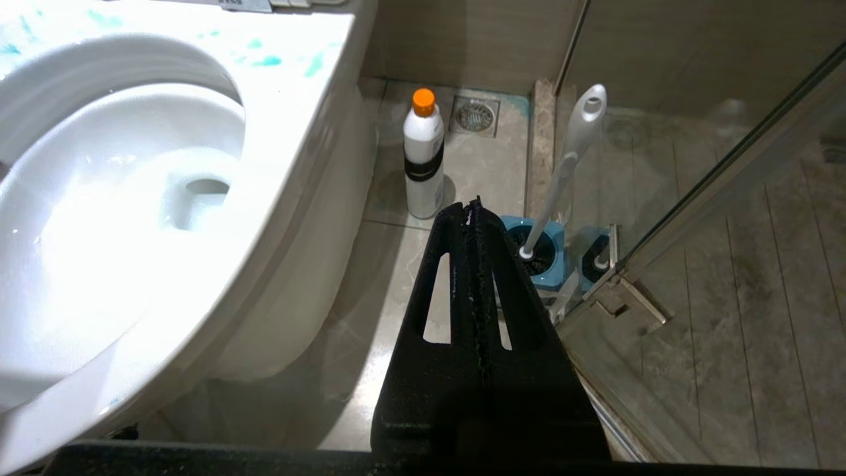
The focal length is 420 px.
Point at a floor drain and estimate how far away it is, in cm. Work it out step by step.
Location: (474, 111)
Edge pixels: (452, 113), (497, 119)
Size in the image = sqrt((497 - 452)^2 + (119 - 113)^2) = 45 px
True size ≈ 10.0 cm
Depth = focal length * true size / size in the image = 420 * 10.0 / 45 = 93.3 cm
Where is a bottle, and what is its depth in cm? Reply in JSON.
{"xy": [424, 123], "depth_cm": 60.4}
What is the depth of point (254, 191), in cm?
36.2
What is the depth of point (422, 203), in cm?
75.4
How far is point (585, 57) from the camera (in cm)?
74.9
